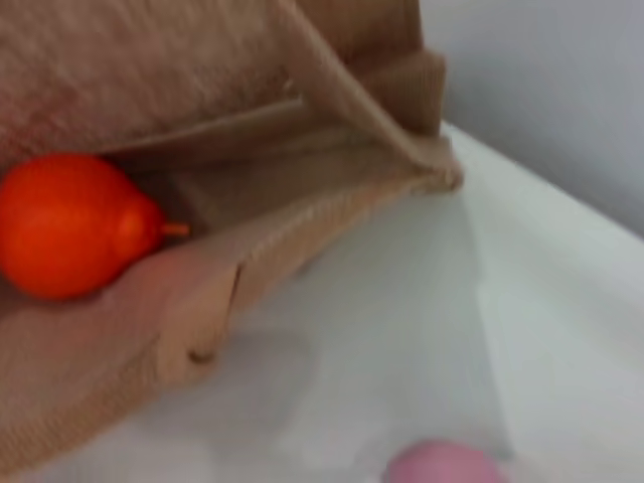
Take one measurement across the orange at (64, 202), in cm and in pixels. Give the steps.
Physical size ≈ 7.3 cm
Endpoints: (36, 158), (113, 279)
Apparent size = sqrt((113 - 36)^2 + (279 - 158)^2) = 143 px
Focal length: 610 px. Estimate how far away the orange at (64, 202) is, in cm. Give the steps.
Depth = focal length * physical size / apparent size = 610 * 7.3 / 143 = 31.1 cm
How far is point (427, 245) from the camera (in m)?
0.359
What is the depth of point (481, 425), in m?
0.287
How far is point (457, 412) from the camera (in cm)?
29.1
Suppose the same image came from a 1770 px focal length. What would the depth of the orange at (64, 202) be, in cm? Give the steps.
Depth = focal length * physical size / apparent size = 1770 * 7.3 / 143 = 90.4 cm
